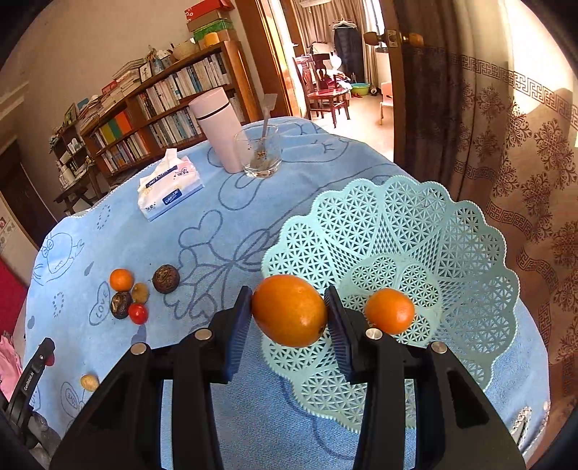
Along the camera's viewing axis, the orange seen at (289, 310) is 102 mm out.
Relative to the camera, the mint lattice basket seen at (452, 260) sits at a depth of 167 mm.
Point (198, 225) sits 314 mm from the camera.
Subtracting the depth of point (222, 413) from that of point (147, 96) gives 912 mm.
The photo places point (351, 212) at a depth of 217 mm.
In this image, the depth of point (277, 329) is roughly 102 mm.
